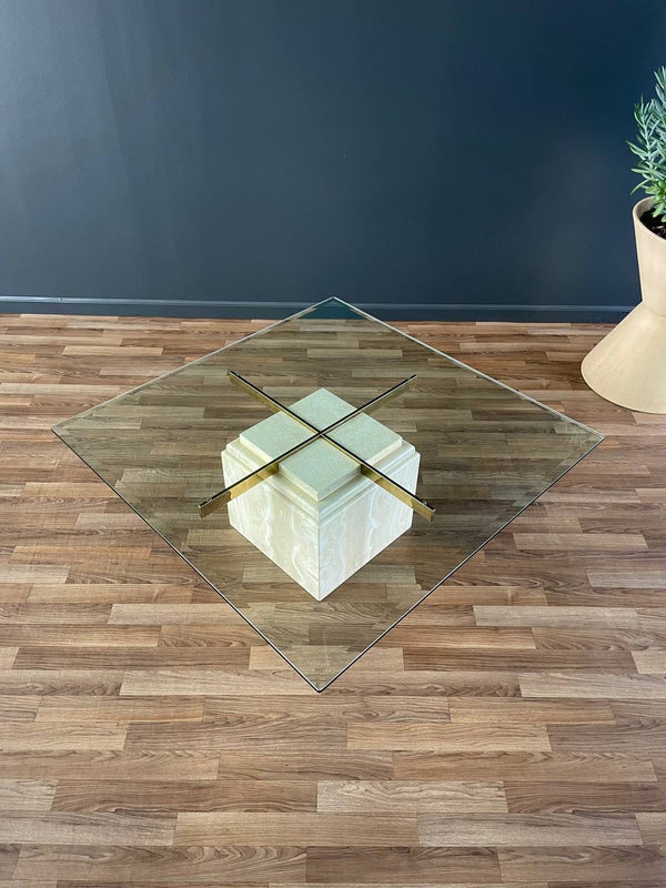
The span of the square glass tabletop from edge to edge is three feet.
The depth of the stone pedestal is six feet.
